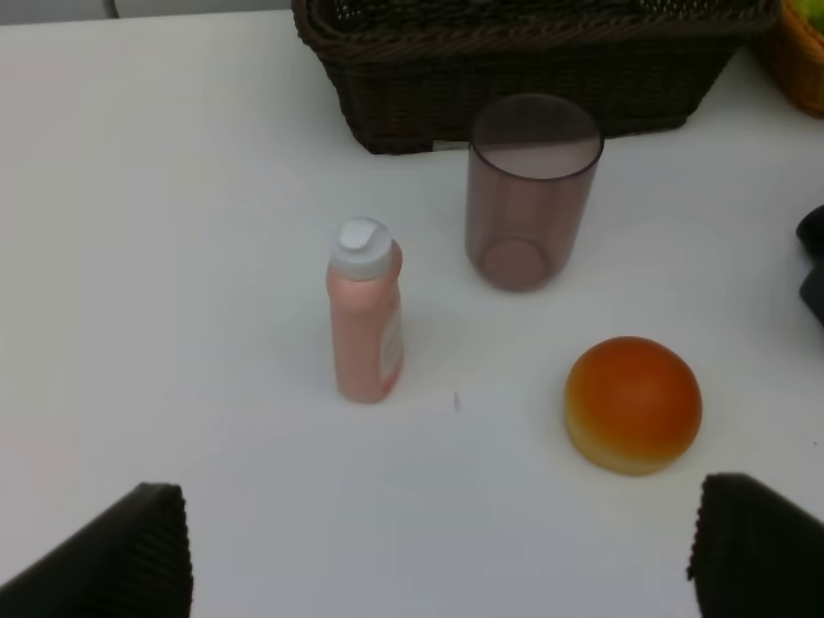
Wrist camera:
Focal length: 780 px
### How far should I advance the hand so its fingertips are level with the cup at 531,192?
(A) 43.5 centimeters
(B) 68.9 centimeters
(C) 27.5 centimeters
C

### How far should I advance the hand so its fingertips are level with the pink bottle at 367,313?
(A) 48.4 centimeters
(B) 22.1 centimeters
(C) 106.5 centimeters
B

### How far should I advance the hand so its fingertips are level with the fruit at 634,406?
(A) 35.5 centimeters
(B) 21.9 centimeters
B

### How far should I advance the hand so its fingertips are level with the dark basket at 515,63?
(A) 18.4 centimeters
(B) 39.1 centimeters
B

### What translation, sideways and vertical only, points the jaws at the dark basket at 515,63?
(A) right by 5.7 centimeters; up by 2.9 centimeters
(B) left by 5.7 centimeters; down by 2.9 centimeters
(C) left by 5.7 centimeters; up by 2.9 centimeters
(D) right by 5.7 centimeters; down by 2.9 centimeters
A

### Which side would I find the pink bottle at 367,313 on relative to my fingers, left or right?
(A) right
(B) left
B

